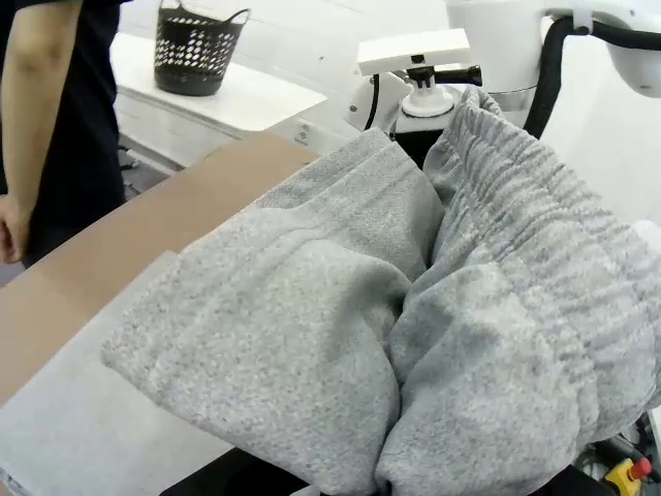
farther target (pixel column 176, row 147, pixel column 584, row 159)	pixel column 176, row 147
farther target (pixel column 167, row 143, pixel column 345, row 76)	pixel column 167, row 143
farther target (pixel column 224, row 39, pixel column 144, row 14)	pixel column 144, row 14
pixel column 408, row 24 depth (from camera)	1.34 m
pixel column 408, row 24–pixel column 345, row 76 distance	0.37 m
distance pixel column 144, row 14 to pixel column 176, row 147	0.81 m
